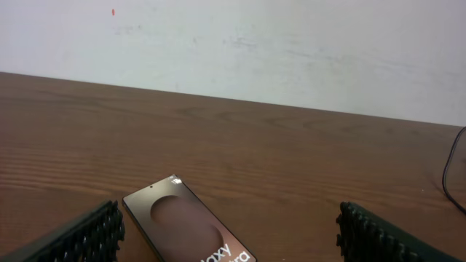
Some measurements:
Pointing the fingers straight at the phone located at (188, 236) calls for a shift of five centimetres to the left and fifteen centimetres down.
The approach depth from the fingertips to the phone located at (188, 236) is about eleven centimetres.
